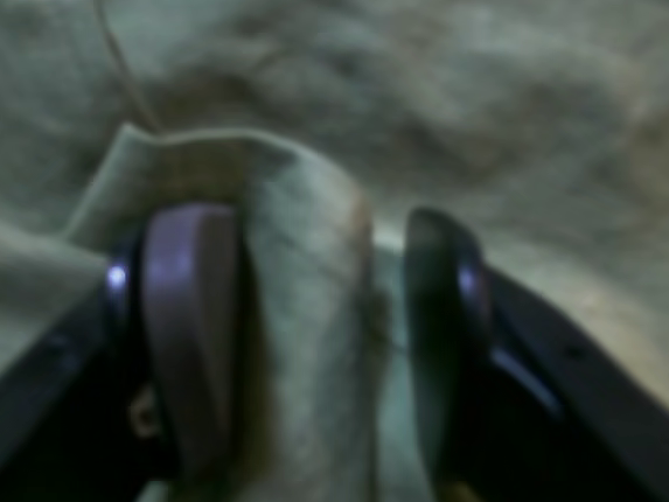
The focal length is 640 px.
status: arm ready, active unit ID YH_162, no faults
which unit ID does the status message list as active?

YH_162

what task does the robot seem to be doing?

Probably handling or folding fabric

Please tell me the depth of the spot located at [563, 58] as seen from the camera. I need it in meters. Roughly is fine. Leave out the unit.

0.11

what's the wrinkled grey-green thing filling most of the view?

It's a piece of fabric.

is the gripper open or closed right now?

It's open, with a clear gap between the two fingers.

